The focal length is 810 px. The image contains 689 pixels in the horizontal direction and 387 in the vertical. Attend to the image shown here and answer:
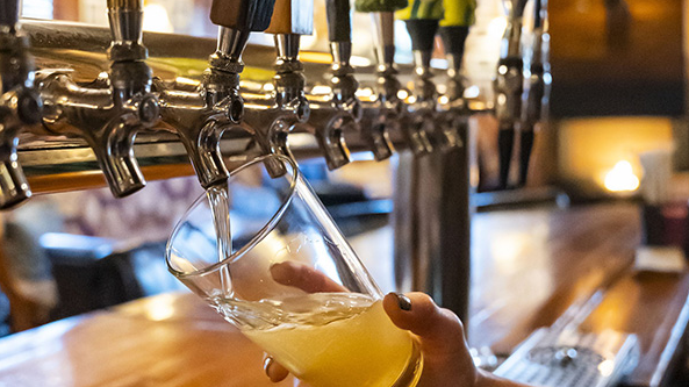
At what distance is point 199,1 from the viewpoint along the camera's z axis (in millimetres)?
6000

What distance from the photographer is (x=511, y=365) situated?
54.0 inches

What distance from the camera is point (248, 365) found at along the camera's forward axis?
48.8 inches

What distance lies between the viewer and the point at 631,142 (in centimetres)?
733

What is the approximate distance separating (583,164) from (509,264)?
5258 millimetres

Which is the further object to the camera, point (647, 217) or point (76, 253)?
point (76, 253)

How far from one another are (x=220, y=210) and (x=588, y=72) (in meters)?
6.58

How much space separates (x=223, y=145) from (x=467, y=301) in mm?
583

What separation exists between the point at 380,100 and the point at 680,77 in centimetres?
645

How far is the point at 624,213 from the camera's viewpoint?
173 inches

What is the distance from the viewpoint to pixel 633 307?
6.81 ft

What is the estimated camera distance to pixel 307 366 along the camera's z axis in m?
0.70

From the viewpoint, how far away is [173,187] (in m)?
6.35

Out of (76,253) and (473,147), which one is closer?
(473,147)

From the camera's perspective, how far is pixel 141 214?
5937 mm

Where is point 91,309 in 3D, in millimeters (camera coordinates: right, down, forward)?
(-1119, 513, 3628)

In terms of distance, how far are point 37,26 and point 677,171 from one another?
7325 millimetres

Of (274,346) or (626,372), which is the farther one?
(626,372)

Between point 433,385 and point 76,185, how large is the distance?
1.67 ft

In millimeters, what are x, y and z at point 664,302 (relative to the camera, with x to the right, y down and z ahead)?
(857, 293, 2171)

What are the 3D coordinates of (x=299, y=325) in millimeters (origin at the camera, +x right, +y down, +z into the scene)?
(-37, 108, 665)

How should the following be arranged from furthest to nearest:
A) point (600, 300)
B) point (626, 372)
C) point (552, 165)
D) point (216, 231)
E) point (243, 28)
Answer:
1. point (552, 165)
2. point (600, 300)
3. point (626, 372)
4. point (216, 231)
5. point (243, 28)

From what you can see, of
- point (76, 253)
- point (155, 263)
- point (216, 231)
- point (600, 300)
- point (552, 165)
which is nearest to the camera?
point (216, 231)
